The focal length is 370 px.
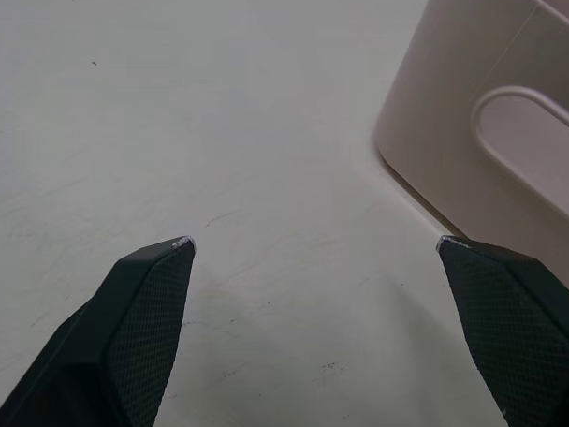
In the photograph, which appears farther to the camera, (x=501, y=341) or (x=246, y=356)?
(x=246, y=356)

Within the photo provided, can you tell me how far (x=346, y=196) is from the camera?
17.5 cm

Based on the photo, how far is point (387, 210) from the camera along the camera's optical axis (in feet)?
0.576

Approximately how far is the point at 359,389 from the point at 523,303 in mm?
83

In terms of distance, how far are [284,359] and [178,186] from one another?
0.277 feet

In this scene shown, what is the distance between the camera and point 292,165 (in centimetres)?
17.8

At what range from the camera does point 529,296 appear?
65 mm

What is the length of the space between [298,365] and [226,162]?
0.307ft

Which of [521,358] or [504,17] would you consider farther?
[504,17]

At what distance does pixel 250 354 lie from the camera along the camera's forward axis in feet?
0.431

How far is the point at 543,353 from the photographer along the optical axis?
6.1 cm

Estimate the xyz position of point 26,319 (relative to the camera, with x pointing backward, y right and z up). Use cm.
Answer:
(-12.7, -9.0, -3.7)

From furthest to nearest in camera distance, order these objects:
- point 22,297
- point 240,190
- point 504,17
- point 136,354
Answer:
point 240,190
point 22,297
point 504,17
point 136,354

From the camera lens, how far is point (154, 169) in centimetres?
16.4

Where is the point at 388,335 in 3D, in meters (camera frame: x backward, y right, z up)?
(-0.143, 0.041, -0.048)

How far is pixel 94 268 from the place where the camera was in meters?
0.140

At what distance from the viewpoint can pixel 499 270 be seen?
7.4 centimetres

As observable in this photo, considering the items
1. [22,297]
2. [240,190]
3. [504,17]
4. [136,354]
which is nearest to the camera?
[136,354]

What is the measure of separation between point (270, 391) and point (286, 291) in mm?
37

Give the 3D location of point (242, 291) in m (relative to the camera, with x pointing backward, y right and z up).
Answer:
(-0.143, -0.016, -0.030)

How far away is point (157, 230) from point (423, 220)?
121mm

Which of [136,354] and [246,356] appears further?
[246,356]

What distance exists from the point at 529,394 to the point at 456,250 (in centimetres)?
3.8
